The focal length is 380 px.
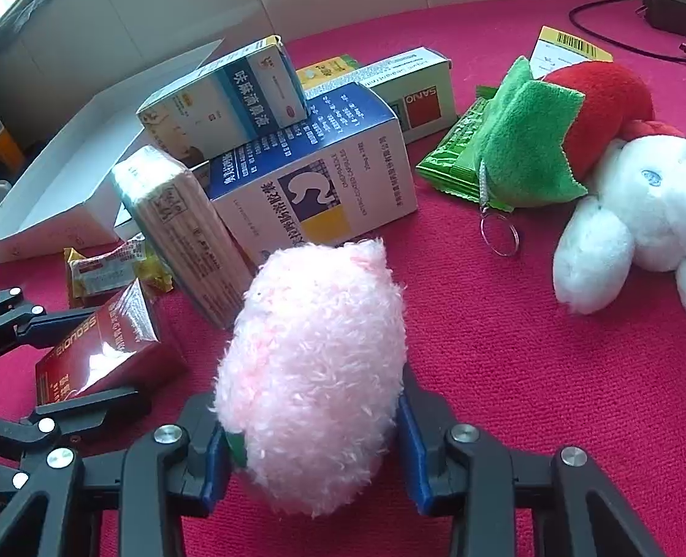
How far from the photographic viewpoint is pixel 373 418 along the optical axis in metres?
0.082

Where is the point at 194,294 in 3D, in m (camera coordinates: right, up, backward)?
(-0.059, -0.007, -0.143)

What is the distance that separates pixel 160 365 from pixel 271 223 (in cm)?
7.8

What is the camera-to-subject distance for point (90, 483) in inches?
2.32

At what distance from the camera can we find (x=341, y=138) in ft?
0.445

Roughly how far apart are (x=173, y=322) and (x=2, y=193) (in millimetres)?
470

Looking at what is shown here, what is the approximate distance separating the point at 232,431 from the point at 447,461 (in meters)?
0.048

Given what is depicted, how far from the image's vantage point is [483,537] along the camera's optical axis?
0.049 metres

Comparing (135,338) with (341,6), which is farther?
(341,6)

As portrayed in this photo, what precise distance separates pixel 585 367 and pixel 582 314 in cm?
2.1

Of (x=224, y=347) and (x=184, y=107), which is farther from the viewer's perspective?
(x=224, y=347)

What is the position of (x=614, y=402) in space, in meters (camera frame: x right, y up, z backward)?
(0.091, -0.041, -0.097)

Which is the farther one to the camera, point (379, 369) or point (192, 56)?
point (192, 56)

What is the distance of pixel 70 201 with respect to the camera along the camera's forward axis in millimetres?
311

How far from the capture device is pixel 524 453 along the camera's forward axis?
74 mm

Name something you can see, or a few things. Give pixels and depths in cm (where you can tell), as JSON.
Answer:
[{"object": "green-and-red plush strawberry", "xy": [560, 131], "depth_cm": 10.4}, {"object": "fluffy pink plush toy", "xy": [315, 376], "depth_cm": 7.7}, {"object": "white plush animal", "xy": [683, 223]}]

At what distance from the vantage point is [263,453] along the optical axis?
72 mm

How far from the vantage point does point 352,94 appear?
0.157 metres
